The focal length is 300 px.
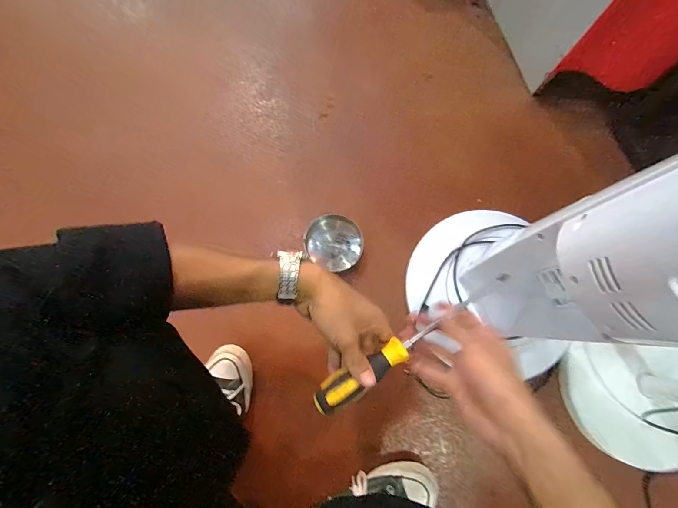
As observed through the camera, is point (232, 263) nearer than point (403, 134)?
Yes

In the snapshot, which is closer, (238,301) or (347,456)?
(238,301)

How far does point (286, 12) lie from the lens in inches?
30.40

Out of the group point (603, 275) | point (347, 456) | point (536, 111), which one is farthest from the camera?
point (536, 111)

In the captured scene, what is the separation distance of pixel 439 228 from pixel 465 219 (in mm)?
53

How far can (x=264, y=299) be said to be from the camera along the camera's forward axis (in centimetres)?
28.8

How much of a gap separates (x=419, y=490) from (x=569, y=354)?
0.39m

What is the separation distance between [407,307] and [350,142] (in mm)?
397

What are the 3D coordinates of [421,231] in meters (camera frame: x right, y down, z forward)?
(0.185, -0.051, 0.676)

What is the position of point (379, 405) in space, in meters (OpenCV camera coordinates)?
(0.080, 0.296, 0.591)

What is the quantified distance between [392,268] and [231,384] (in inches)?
14.97

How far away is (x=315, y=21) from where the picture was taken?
2.481 ft

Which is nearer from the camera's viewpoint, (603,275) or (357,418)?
(603,275)

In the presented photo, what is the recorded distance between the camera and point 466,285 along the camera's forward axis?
21.81 inches

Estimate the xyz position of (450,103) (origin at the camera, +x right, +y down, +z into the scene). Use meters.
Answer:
(0.264, -0.356, 0.717)

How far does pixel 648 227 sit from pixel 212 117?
0.74 metres

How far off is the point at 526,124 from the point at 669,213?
1.853ft

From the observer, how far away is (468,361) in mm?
273

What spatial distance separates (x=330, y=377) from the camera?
31.6 cm

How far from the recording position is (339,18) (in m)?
0.75

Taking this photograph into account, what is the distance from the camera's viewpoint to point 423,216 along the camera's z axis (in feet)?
2.28

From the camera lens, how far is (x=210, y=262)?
0.852 ft

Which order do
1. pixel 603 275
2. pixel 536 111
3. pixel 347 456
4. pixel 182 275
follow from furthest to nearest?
pixel 536 111 > pixel 347 456 > pixel 603 275 > pixel 182 275
